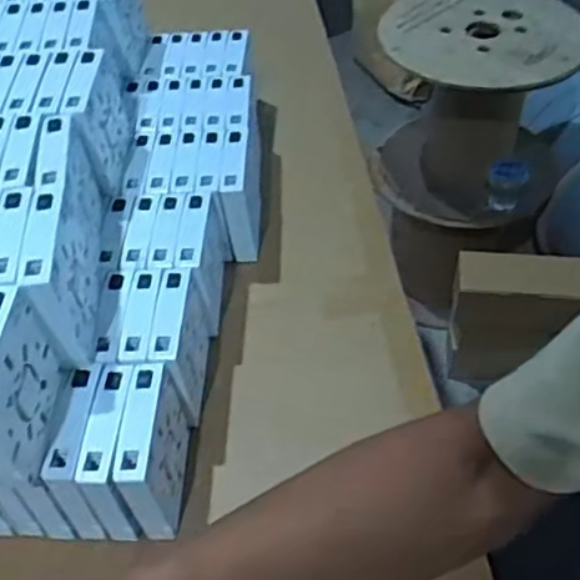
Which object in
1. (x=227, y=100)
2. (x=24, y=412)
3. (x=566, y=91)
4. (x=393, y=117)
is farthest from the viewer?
(x=393, y=117)

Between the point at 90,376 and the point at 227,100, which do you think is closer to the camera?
the point at 90,376

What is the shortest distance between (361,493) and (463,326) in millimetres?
938

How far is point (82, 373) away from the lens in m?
0.480

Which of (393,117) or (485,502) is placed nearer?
(485,502)

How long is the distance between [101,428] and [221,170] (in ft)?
0.821

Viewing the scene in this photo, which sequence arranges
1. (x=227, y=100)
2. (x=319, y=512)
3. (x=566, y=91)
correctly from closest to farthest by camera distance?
1. (x=319, y=512)
2. (x=227, y=100)
3. (x=566, y=91)

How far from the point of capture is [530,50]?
3.902 ft

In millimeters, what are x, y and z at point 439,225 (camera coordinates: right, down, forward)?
(275, -119, 1333)

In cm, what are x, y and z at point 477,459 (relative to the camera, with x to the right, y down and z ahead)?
(9.9, 9.0, 38.5)

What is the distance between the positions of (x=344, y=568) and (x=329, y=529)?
0.020 metres

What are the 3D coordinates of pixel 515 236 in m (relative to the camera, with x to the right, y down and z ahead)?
(0.480, -0.114, 1.546)

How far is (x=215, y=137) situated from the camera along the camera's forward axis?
2.116ft

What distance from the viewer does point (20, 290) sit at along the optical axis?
0.420m

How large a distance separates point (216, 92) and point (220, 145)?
0.249ft

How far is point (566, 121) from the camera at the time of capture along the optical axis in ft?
4.940

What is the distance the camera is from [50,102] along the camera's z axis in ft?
1.784

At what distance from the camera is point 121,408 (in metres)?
0.459

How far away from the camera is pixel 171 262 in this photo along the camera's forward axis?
0.546 meters

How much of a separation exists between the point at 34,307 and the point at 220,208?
0.695ft

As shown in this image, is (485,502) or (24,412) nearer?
(485,502)

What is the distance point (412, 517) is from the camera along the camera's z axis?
14.57 inches

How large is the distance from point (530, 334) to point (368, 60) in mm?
989
